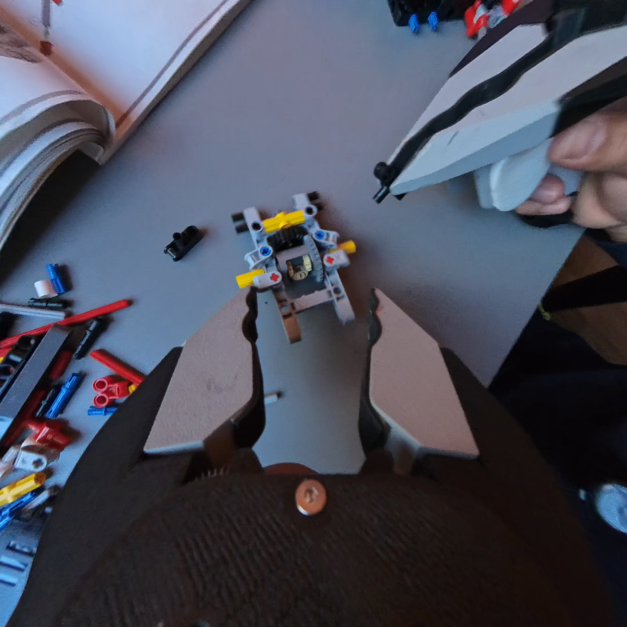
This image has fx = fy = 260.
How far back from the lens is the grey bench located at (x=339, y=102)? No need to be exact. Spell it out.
one hundred eighty-three millimetres

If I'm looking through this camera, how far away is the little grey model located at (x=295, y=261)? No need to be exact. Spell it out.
one hundred fifty-two millimetres

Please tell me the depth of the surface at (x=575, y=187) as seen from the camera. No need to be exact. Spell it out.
one hundred seventy-three millimetres

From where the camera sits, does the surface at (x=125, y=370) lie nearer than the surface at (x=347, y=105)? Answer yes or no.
yes

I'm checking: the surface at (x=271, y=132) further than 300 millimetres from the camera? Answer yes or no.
no

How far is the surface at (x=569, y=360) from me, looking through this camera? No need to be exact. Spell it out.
two hundred sixty-two millimetres

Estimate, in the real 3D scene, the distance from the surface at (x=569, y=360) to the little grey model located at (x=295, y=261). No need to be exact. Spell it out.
two hundred ninety-eight millimetres

